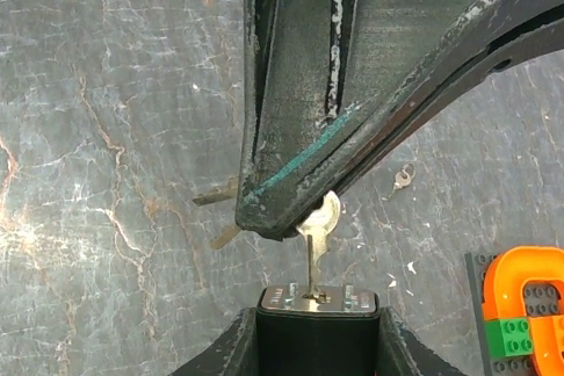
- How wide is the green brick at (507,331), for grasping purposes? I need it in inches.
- Around 1.4 inches.
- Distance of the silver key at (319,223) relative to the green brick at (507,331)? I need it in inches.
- Around 12.9 inches.
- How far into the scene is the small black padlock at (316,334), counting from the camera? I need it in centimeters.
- Around 13.3 centimeters.
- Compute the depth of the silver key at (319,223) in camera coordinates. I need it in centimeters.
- Around 13.7 centimeters.
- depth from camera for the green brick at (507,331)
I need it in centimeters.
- Around 41.9 centimeters.
